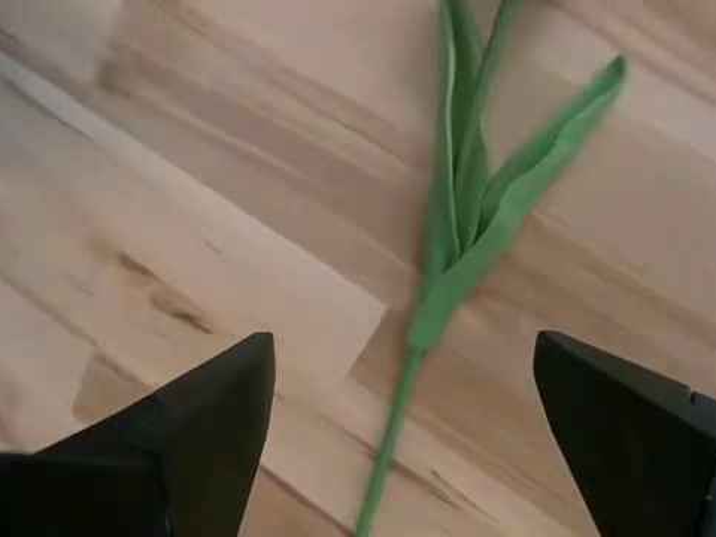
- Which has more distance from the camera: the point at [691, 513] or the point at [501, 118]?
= point at [501, 118]
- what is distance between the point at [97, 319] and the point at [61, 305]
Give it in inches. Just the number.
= 0.8
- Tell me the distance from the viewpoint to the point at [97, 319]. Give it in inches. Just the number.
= 8.4
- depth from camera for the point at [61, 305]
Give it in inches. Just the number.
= 8.6
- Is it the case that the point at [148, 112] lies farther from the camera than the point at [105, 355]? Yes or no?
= no
